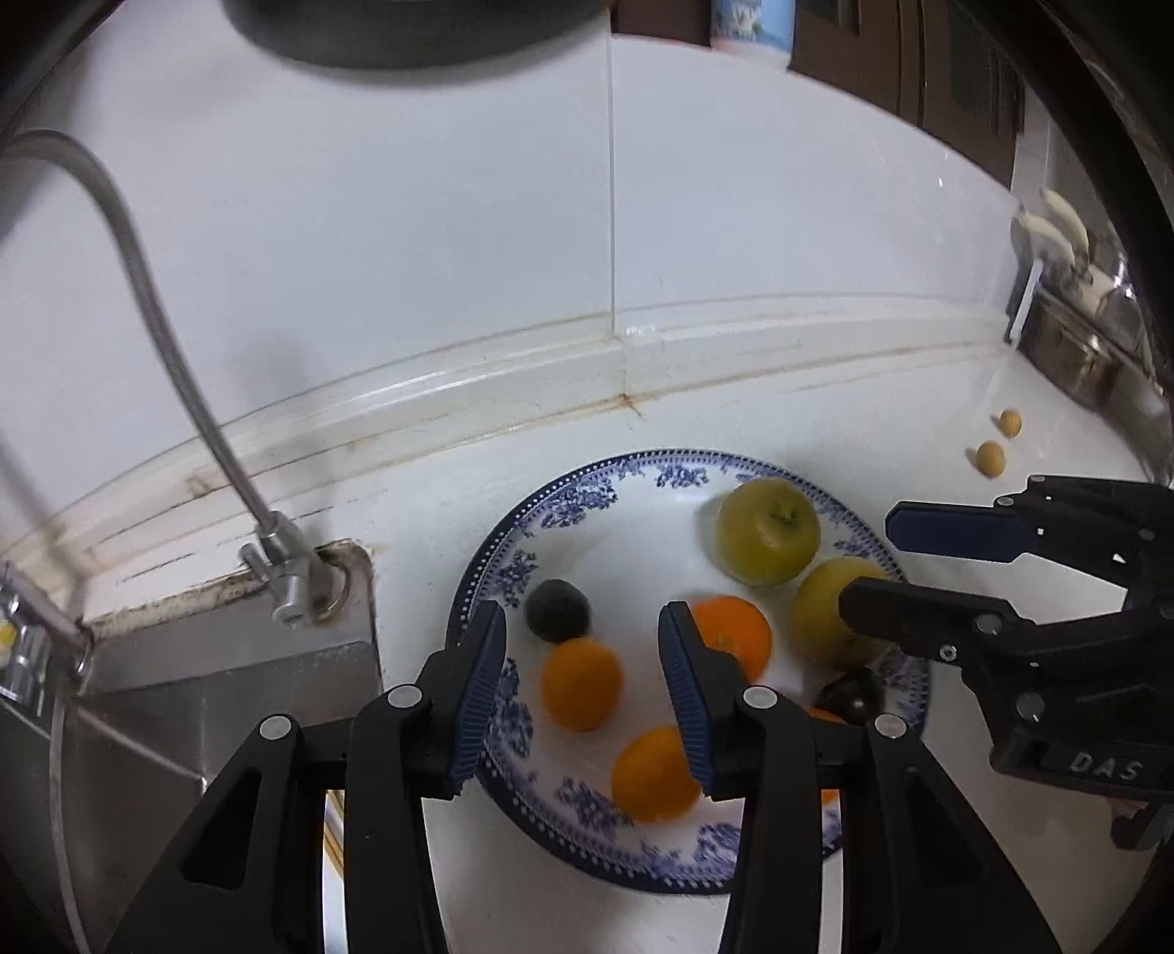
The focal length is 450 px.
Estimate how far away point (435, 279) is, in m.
0.224
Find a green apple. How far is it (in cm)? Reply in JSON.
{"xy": [768, 528], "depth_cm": 17.6}
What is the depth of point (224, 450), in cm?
14.6
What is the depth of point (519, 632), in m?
0.187
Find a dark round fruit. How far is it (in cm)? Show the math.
Pixel: (556, 607)
Edges: (524, 611), (589, 611)
Size in pixels = 589 - 524 = 65 px
Actual size ≈ 2.7 cm
Distance from the camera = focal length · actual size / size in pixels = 450 · 2.7 / 65 = 18.7 cm
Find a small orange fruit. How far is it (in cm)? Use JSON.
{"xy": [654, 787], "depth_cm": 12.4}
